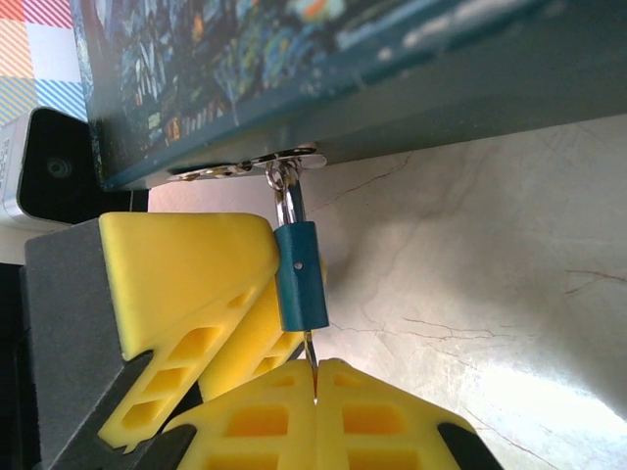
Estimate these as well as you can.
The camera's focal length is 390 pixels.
How long would a straight line from pixel (242, 254) to pixel (438, 336) be? Answer in inches. 2.6
Taking 10 inches as the threshold, is pixel (42, 206) beyond it from the camera? no
how far pixel (332, 257) from pixel (52, 228)
Answer in inches. 4.1
Which is nearest the camera out of pixel (52, 228) and pixel (438, 336)? pixel (438, 336)
From this vantage point, how far off is pixel (242, 254)? Answer in inches. 3.5
How far away from the viewer does pixel (332, 257) sit? Answer in inches. 6.1
